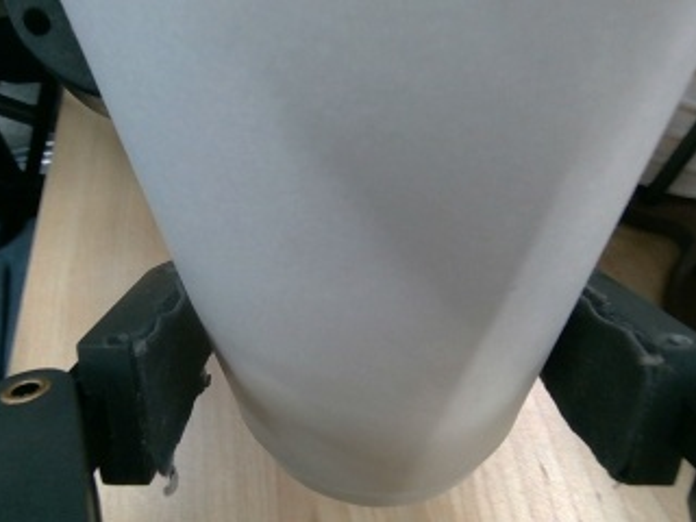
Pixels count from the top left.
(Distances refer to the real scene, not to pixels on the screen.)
From the spot at pixel (x=220, y=346) to the spot at pixel (x=155, y=340) it is 1.1 centimeters.
The spot at pixel (x=94, y=431) appears at a camera distance of 6.8 centimeters.
distance from the spot at pixel (x=418, y=438) to the spot at pixel (x=94, y=431) is roughly 4.9 centimeters
